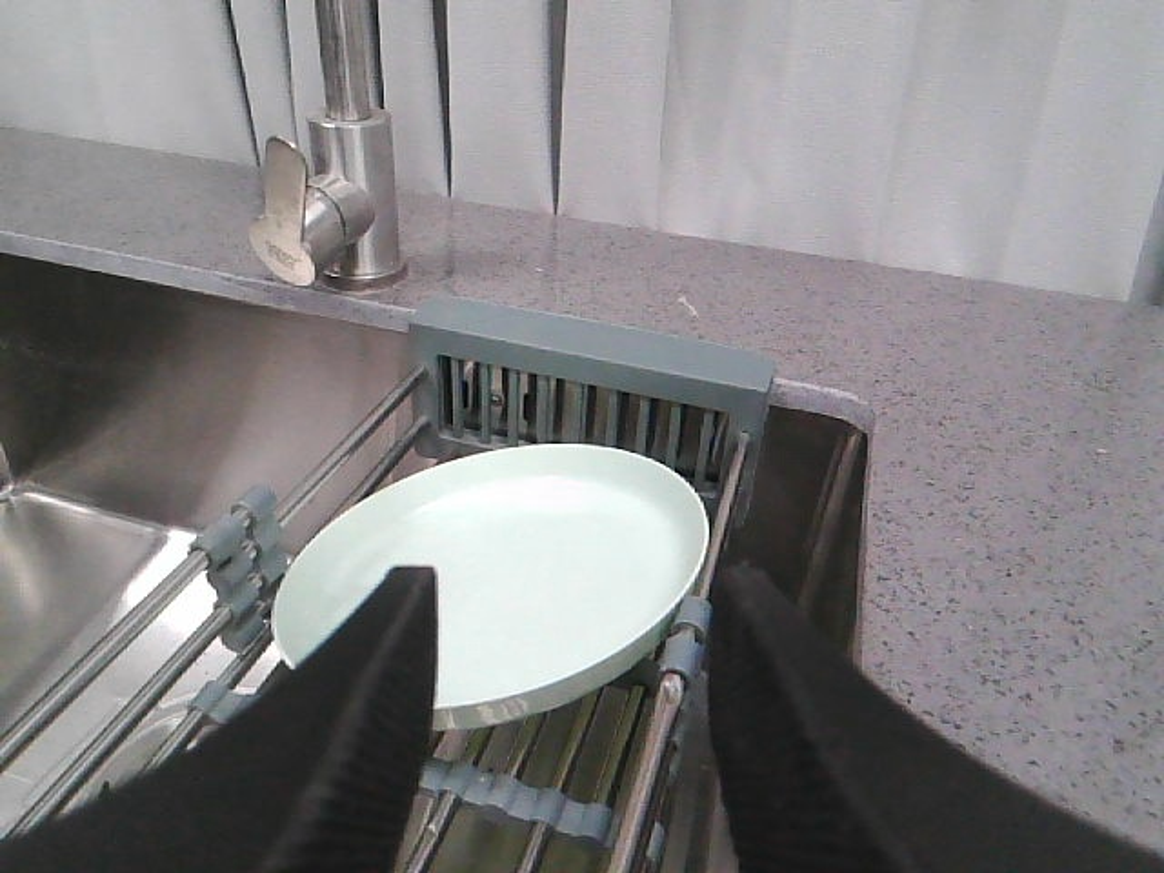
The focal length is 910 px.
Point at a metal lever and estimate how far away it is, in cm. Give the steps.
Position in the image: (313, 217)
Opposite edges: (266, 264), (323, 176)
Span in the image = sqrt((323 - 266)^2 + (264 - 176)^2) = 105 px
Real span: about 5.5 cm
Distance from the camera = focal length * real span / span in the image = 910 * 5.5 / 105 = 47.7 cm
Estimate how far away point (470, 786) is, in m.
0.32
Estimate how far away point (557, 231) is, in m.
0.61
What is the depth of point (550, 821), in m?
0.31
